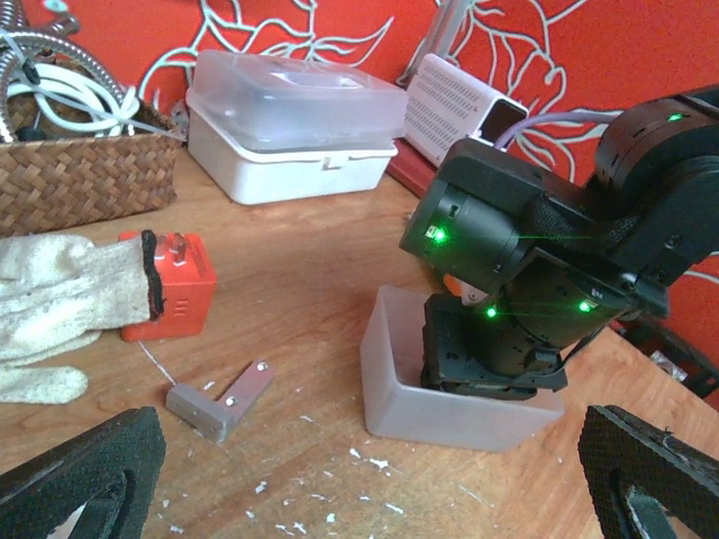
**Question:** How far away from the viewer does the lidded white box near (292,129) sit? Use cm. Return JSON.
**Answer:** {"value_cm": 49.3}

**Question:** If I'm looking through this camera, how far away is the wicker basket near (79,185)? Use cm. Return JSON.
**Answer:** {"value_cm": 36.4}

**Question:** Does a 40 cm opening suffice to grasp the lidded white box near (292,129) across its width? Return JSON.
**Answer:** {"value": true}

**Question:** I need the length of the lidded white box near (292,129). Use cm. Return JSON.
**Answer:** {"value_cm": 27.3}

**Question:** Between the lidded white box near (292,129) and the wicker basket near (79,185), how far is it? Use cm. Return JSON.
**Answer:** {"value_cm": 22.2}

